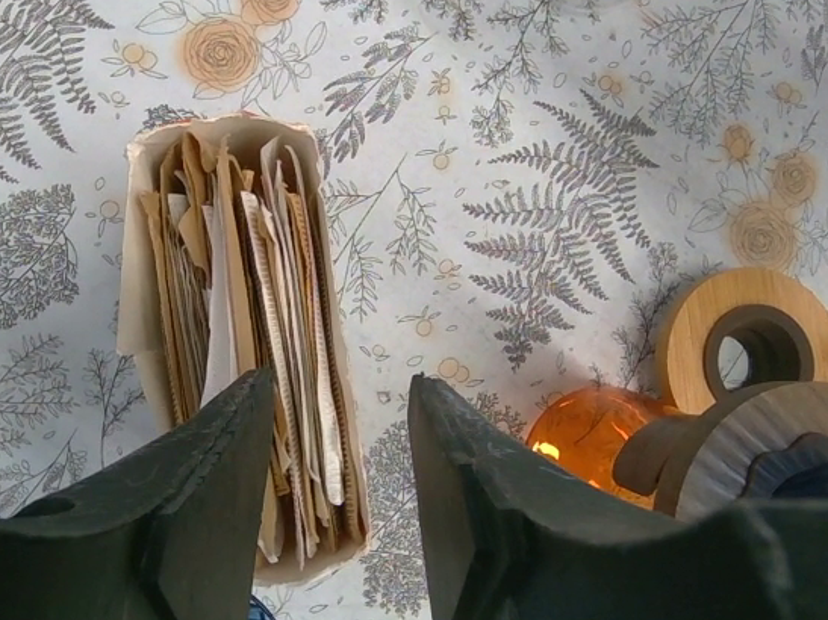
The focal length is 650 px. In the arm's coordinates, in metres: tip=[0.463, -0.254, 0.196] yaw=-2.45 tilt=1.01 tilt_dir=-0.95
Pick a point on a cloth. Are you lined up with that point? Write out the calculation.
Cloth: at (621, 115)
Going straight down, the gripper lands at: (323, 394)
Error right in the image ≈ 0.173 m
Error up in the image ≈ 0.155 m
Image right, in the arm's axes = (cos(yaw), sin(yaw)) = (cos(-2.45), sin(-2.45)) = (-0.770, -0.638)
Image up, in the arm's axes = (-sin(yaw), cos(yaw)) = (0.638, -0.770)
Move = error right × image right + error up × image up = 0.173 × (-0.770, -0.638) + 0.155 × (0.638, -0.770) = (-0.034, -0.230) m
Target = tip + move = (0.463, -0.254) + (-0.034, -0.230) = (0.429, -0.484) m
Length of the move = √((-0.034)² + (-0.230)²) = 0.232 m
Lined up (within 0.02 m)? 0.232 ≥ 0.02, so no
